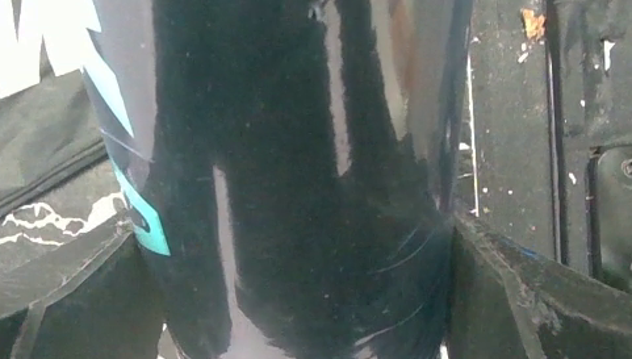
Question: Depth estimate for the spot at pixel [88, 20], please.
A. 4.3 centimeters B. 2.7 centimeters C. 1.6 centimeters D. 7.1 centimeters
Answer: D.

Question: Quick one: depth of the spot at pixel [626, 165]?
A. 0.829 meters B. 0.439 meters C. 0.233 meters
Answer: C.

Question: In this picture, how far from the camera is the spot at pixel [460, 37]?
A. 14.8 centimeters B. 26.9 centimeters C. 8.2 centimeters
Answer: C.

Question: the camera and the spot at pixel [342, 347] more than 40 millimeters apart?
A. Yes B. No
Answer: A.

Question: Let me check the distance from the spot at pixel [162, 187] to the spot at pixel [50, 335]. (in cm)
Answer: 2.5 centimeters

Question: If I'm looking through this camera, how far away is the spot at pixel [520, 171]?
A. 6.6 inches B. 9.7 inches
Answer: B.

